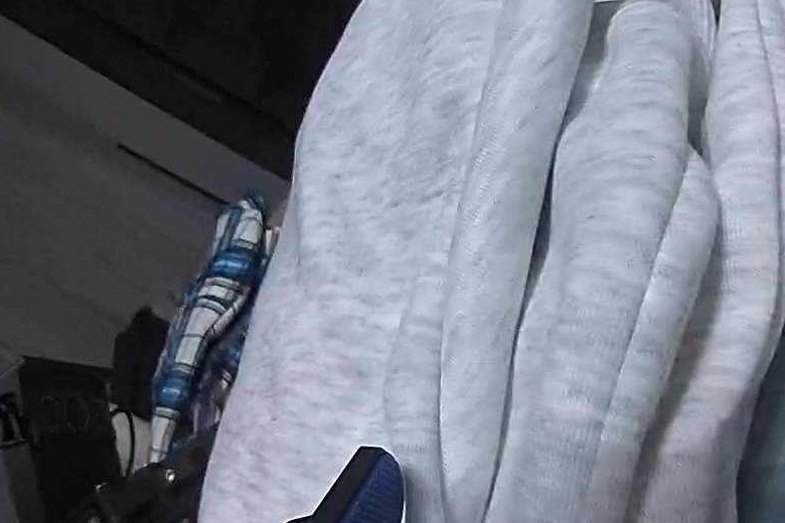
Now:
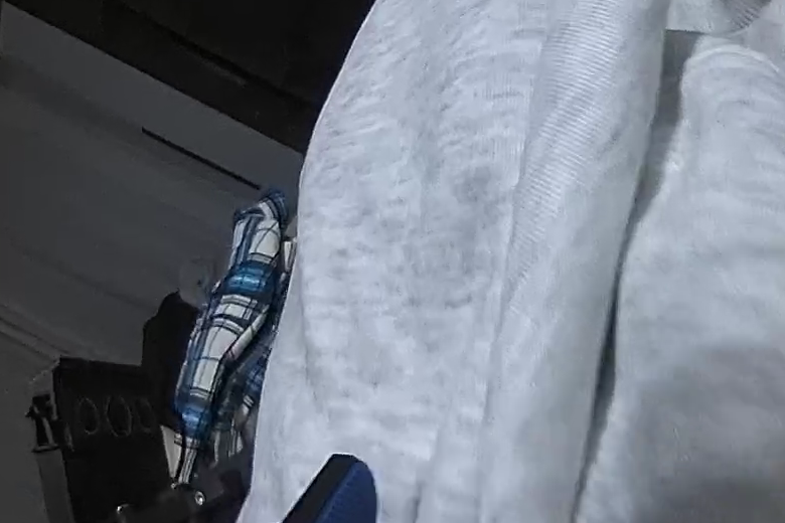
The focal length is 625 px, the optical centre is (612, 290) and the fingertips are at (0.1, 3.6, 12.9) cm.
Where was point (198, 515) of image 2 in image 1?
[167, 492]
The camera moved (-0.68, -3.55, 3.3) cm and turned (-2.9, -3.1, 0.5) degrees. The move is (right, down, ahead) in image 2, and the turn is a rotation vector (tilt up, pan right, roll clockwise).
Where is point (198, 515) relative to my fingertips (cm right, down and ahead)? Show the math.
Match in image 1: (167, 492)
Lens distortion: too large to triangulate
Estimated depth ≈ 25.9 cm
Right of the camera ≈ -21.7 cm
Down from the camera ≈ 11.8 cm
Offset = (right, down, depth) − fingertips = (-21.7, 11.8, 25.9) − (0.1, 3.6, 12.9) = (-21.8, 8.2, 13.0) cm
Between the fingers? no
